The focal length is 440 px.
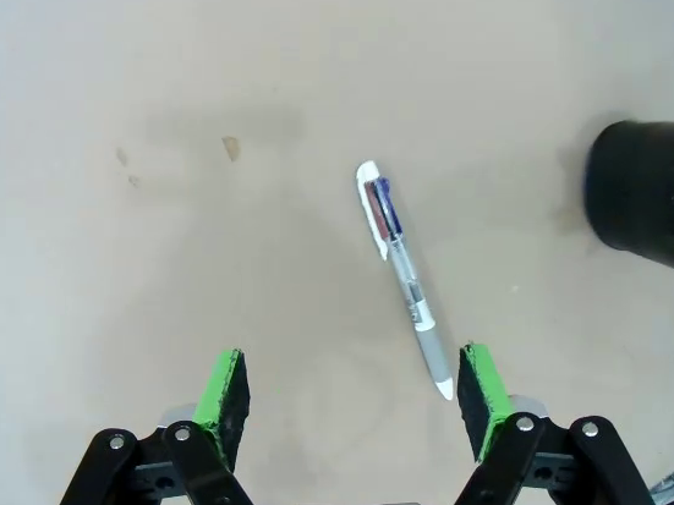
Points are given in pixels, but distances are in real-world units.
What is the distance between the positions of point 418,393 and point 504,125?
6.26 inches

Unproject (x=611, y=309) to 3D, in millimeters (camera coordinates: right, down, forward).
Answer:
(177, 38, 247)

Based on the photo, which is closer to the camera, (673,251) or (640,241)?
(673,251)

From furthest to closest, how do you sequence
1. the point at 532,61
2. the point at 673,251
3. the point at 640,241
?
the point at 532,61 > the point at 640,241 > the point at 673,251

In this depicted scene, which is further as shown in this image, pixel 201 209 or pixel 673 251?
pixel 201 209

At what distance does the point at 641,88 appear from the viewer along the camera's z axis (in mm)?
217

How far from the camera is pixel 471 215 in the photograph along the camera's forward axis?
0.227 metres

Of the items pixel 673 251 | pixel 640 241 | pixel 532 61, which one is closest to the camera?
pixel 673 251

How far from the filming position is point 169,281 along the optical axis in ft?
0.735

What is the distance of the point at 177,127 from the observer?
20.7 centimetres

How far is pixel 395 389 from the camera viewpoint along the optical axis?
0.247 metres

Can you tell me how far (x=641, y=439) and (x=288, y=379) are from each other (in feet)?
0.955

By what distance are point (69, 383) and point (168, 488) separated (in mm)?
191

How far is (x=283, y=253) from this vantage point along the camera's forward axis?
0.225m

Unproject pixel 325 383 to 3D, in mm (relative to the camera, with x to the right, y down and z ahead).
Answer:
(-6, 74, 243)

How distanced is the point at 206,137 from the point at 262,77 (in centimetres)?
4.1

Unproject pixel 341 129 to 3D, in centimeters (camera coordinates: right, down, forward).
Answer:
(0.2, -6.1, 21.3)

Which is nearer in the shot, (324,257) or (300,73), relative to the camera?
(300,73)

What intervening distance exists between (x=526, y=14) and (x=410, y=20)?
0.227 ft

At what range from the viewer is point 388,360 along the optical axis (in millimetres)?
242

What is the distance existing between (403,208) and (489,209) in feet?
0.158

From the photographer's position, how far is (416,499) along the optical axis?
270mm

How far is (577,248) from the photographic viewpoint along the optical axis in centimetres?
23.6
